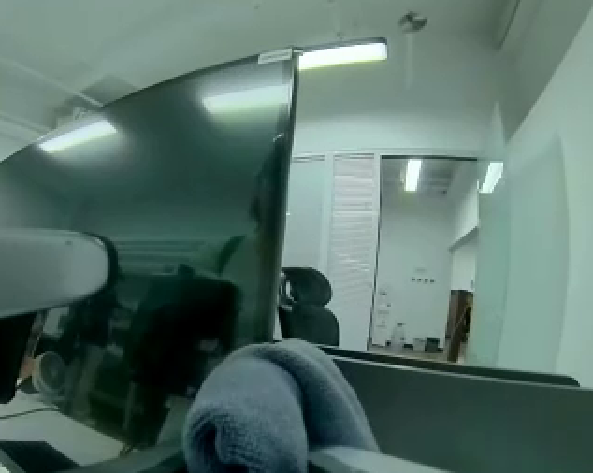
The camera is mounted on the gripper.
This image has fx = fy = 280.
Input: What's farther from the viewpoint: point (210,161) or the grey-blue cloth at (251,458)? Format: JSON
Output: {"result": "point (210,161)"}
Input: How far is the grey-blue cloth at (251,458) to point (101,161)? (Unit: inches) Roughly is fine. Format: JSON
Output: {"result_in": 9}
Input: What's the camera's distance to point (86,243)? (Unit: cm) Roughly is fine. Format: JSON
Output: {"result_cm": 8}
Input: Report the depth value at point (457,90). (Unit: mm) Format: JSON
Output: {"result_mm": 2567}
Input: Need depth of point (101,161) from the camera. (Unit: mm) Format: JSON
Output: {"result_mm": 194}
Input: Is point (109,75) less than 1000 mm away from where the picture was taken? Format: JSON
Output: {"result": false}
